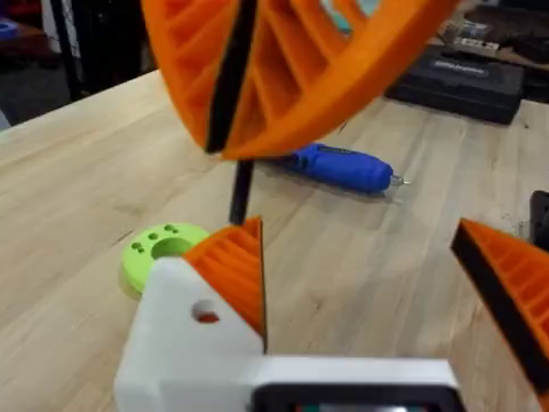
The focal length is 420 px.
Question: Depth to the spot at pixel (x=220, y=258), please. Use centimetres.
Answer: 18.5 cm

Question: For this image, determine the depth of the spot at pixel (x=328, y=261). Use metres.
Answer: 0.432 m

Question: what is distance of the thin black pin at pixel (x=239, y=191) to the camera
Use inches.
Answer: 5.5 in

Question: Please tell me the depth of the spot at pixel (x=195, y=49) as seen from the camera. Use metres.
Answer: 0.122 m

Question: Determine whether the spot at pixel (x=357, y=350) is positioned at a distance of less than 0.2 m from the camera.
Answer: No

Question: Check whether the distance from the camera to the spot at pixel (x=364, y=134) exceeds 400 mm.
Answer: Yes

